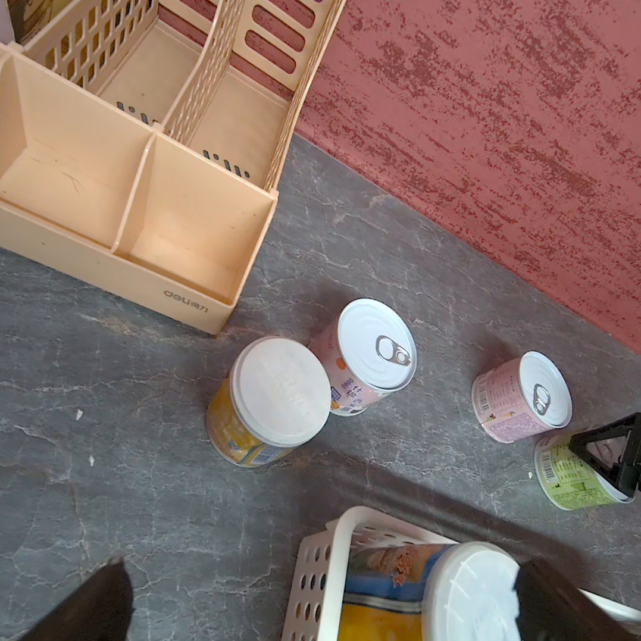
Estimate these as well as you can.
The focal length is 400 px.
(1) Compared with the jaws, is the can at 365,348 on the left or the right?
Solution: Right.
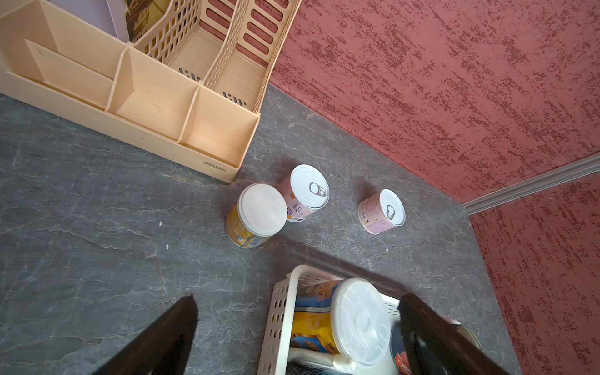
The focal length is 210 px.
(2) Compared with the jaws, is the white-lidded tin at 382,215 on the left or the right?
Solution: Right.
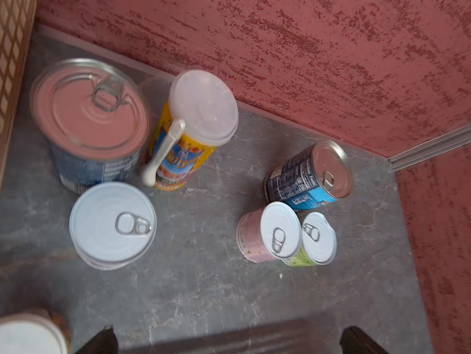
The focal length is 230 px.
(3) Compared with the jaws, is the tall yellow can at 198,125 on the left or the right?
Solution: Left.
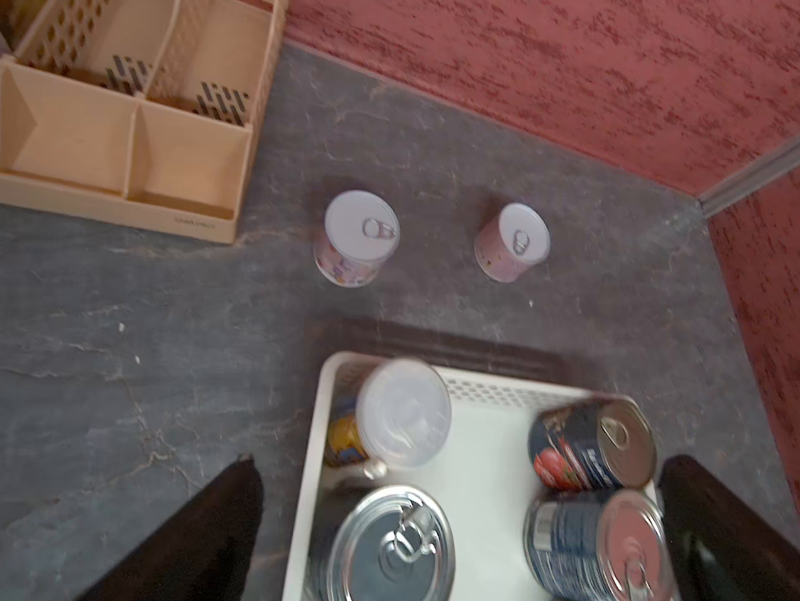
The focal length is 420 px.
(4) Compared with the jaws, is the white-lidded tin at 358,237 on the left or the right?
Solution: Left.
